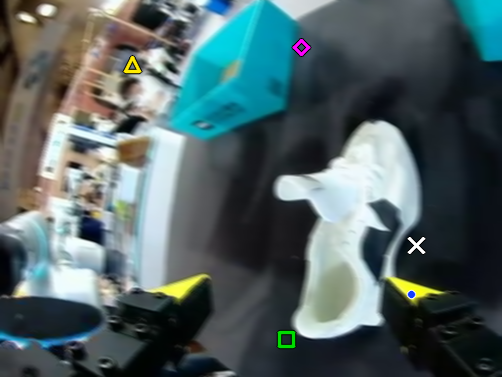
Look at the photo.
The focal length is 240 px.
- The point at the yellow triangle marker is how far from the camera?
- Approximately 198.6 in
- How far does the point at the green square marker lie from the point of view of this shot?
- Approximately 14.7 in
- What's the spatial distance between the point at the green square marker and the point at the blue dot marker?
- Approximately 15.1 in
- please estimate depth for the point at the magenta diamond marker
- Approximately 20.2 in
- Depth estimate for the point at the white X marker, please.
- Approximately 9.7 in
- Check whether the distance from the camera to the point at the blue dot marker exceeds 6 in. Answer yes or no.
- No
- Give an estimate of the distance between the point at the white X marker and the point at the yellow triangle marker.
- Approximately 264.4 in
